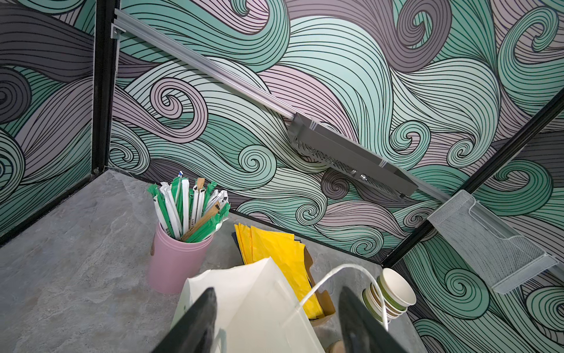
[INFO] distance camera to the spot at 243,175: 69.8 centimetres
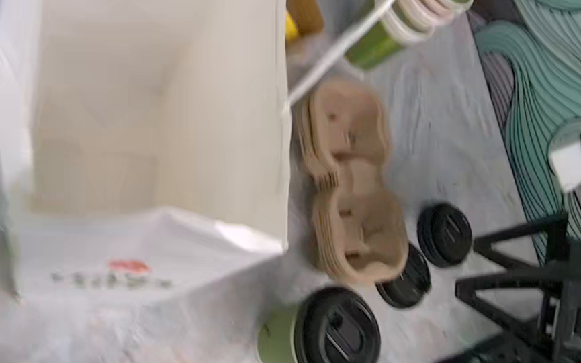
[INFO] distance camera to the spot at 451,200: 69.7 centimetres
